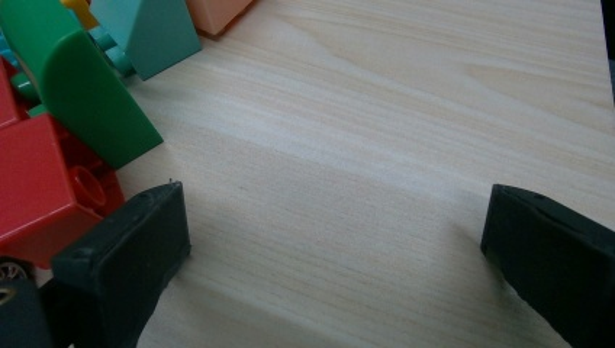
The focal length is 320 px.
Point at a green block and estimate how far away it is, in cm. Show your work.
Pixel: (86, 97)
Edge pixels: (40, 100), (100, 57)
Size in pixels = √((100 - 40)² + (100 - 57)²) = 74 px
Real size ≈ 1.8 cm
Distance = focal length · real size / size in pixels = 320 · 1.8 / 74 = 7.8 cm
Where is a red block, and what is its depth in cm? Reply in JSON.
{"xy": [60, 192], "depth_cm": 7.2}
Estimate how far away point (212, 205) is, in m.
0.105
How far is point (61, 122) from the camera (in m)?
0.086
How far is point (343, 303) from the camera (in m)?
0.090
